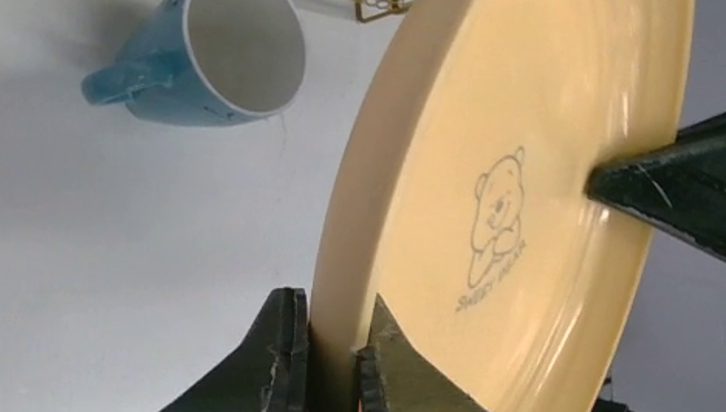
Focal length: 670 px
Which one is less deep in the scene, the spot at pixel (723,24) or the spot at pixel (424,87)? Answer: Should be the spot at pixel (424,87).
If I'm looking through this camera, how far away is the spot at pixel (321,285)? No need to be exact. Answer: Maybe 110mm.
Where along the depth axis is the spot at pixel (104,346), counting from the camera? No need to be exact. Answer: 388mm from the camera.
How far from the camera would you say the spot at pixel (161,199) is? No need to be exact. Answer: Approximately 423mm.
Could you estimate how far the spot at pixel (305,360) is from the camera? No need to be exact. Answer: Estimated at 102mm.
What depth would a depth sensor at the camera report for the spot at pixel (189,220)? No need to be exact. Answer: The camera is 437mm from the spot at pixel (189,220).
